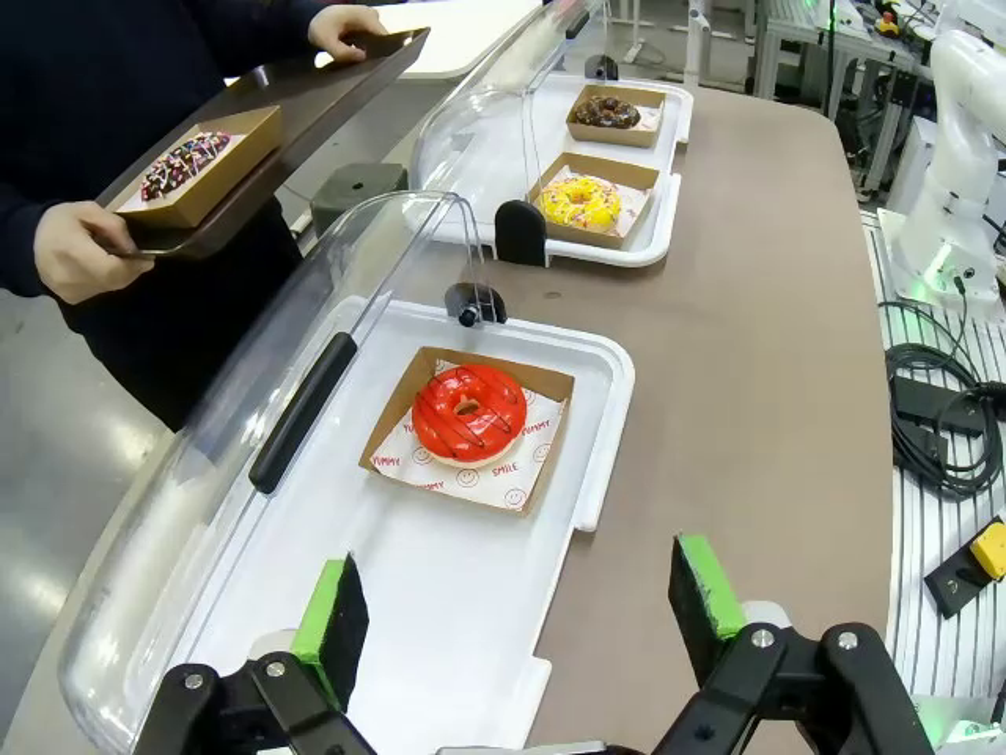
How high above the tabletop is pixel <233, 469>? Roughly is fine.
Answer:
178 mm
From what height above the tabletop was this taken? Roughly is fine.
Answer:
411 mm
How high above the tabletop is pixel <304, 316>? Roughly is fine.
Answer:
172 mm
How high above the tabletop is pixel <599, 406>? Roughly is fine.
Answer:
16 mm
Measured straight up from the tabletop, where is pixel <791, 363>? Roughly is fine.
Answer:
0 mm
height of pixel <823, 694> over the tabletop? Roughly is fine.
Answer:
306 mm
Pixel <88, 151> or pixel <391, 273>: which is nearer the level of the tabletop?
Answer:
pixel <391, 273>
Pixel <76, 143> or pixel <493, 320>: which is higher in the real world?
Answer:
pixel <76, 143>
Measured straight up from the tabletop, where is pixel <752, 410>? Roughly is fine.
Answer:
0 mm
